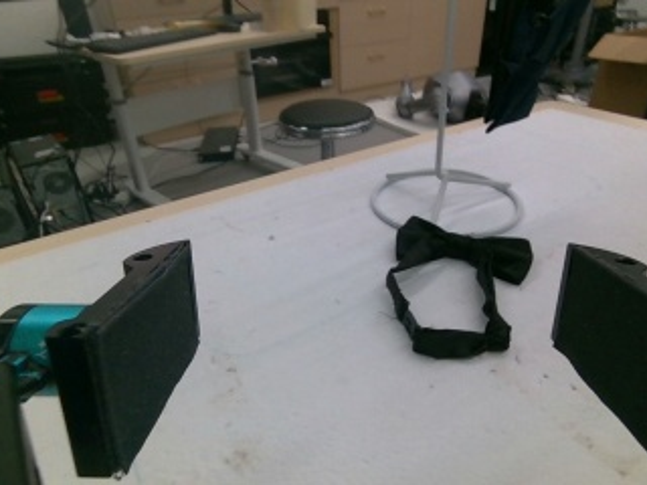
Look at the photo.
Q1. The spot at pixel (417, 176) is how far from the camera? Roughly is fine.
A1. 18 in.

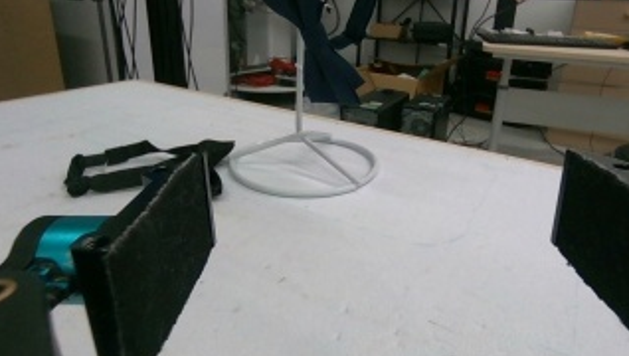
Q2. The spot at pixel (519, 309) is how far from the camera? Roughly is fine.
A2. 9 in.

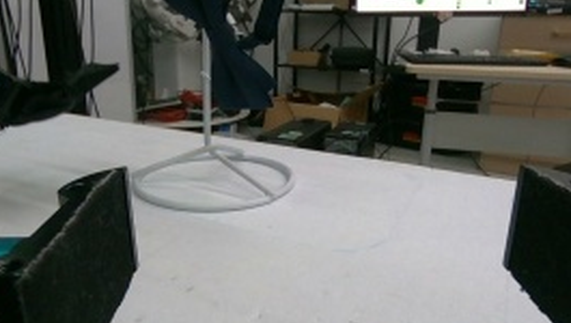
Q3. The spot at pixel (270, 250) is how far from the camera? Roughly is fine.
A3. 11 in.

